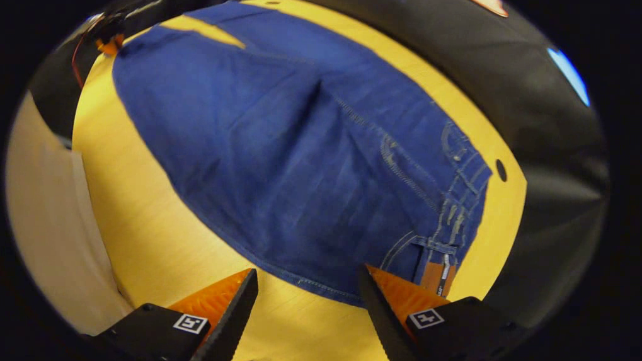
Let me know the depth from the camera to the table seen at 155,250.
Maybe 14.3 centimeters.
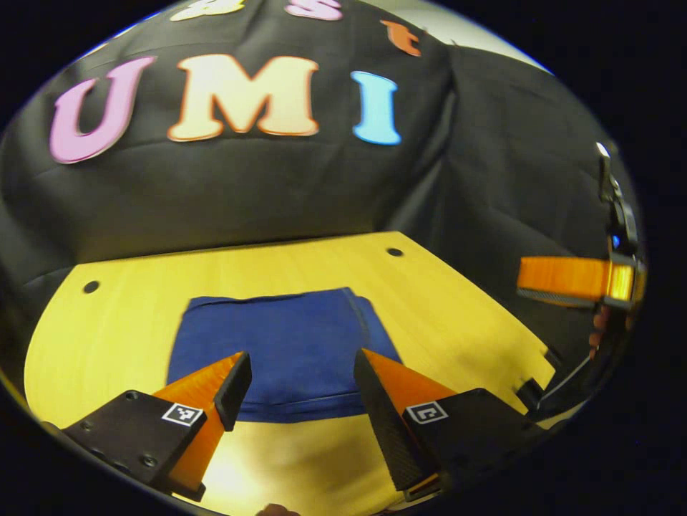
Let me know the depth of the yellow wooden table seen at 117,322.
Maybe 25.3 centimeters.
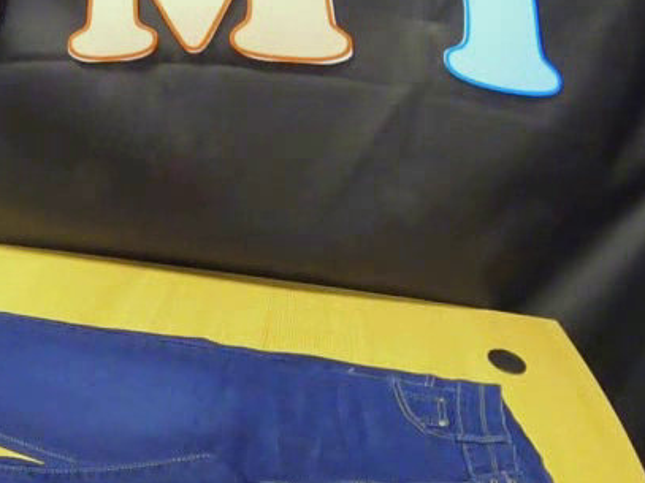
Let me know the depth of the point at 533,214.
Maybe 72.8 centimeters.
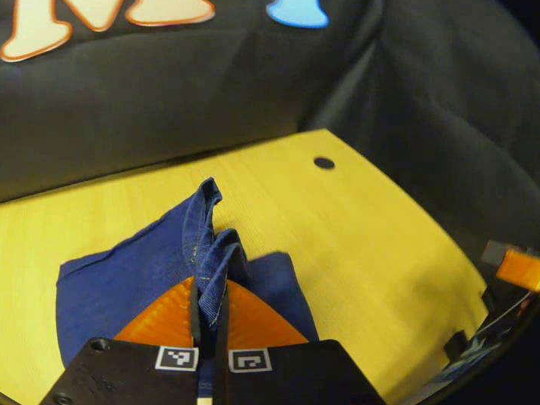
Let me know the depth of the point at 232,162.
Maybe 52.5 centimeters.
